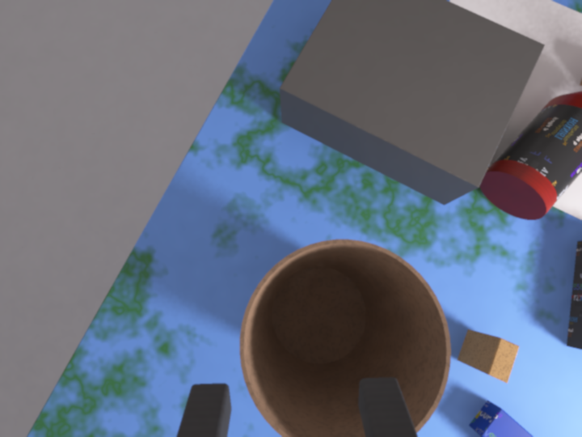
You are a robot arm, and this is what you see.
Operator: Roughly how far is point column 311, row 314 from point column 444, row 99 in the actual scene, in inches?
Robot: 9
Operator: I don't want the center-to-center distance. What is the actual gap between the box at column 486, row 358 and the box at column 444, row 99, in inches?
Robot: 5
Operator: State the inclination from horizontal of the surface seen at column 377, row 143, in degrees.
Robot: 90
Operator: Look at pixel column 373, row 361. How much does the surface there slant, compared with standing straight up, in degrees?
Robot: 2
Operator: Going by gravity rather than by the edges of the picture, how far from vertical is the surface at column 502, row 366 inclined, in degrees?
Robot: 90
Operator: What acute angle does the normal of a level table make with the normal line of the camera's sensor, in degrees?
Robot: 10
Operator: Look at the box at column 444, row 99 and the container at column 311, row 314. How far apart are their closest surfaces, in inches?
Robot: 4
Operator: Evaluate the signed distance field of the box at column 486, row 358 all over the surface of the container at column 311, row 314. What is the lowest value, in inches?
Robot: 3
